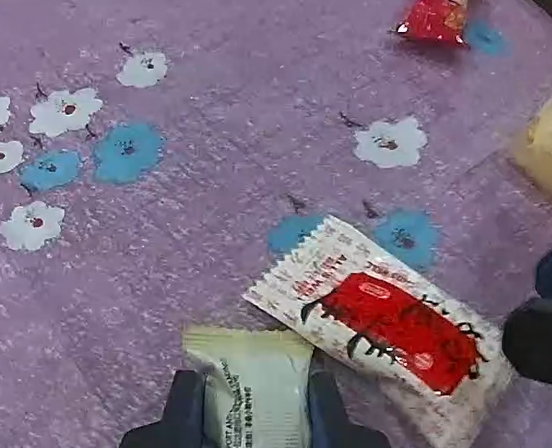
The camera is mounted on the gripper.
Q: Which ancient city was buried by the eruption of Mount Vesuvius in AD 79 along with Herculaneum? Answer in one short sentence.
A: The city of Pompeii was buried by the eruption.
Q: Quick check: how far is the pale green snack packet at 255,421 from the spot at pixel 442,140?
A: From the pale green snack packet at 255,421 to the spot at pixel 442,140 it is 11.6 cm.
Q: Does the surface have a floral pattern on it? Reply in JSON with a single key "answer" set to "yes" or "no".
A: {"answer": "yes"}
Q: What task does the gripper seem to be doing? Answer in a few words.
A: Picking up a wrapped snack
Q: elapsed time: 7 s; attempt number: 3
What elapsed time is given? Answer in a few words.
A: 7 s
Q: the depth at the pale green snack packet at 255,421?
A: The pale green snack packet at 255,421 has a depth from the camera of 10.6 cm.
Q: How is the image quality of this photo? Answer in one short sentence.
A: The image is somewhat soft and grainy, with dim lighting.
